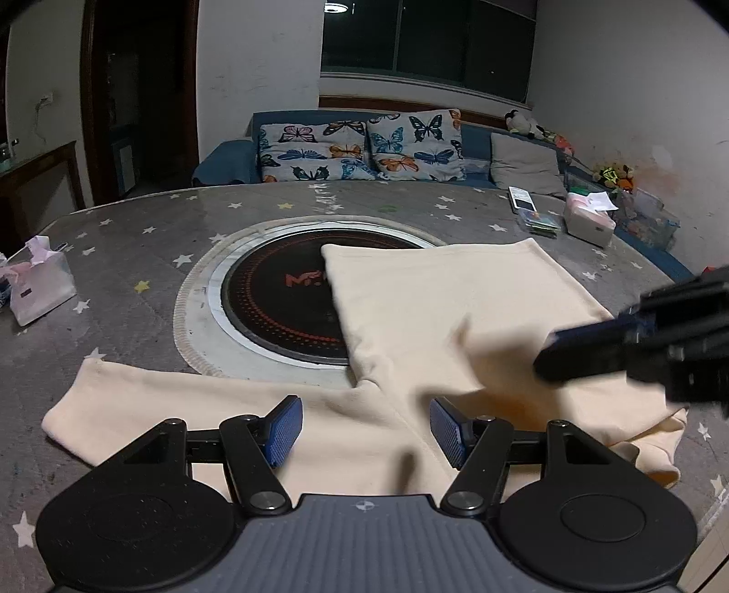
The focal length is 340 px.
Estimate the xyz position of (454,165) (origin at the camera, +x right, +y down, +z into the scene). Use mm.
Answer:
(548, -965, 1909)

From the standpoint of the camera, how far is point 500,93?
249.3 centimetres

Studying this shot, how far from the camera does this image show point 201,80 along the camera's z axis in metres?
1.478

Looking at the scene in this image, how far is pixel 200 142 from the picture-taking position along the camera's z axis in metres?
1.724

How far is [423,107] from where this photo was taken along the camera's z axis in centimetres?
215.2

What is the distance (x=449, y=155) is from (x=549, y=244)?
1703 millimetres

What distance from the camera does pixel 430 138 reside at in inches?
71.58

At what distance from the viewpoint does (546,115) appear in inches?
92.78

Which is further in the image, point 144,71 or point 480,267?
point 144,71

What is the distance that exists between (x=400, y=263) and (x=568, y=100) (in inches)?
118.39

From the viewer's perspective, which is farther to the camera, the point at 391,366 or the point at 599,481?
the point at 391,366

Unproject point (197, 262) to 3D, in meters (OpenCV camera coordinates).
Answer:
(-0.187, -0.065, 0.338)

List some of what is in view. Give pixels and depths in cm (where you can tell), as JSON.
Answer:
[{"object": "tissue pack", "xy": [39, 285]}, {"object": "small packet", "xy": [540, 224], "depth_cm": 47.3}, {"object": "cream garment", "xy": [438, 315], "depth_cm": 28.4}, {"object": "remote", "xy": [522, 201], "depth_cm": 57.6}, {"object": "grey star-patterned table", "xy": [137, 219], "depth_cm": 43.2}, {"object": "white tissue box", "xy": [590, 221], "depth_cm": 47.4}]

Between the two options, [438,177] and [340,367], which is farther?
[438,177]

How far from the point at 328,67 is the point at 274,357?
278.2 centimetres

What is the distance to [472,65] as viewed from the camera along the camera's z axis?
2.306 meters

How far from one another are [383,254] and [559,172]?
2459 mm

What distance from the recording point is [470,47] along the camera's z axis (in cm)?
218.3
